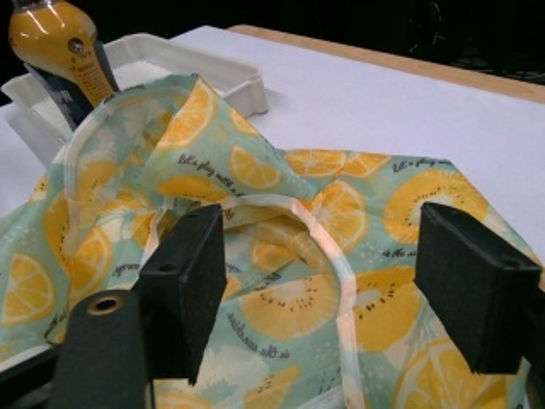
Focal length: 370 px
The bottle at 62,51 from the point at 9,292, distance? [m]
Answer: Around 0.208m.
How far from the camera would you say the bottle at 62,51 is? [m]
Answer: 0.283m.
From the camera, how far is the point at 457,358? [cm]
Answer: About 11.6cm from the camera.
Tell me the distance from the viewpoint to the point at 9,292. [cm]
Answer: 14.8cm, roughly.
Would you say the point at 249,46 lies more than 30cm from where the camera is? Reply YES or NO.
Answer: YES
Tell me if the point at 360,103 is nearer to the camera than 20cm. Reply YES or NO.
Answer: NO
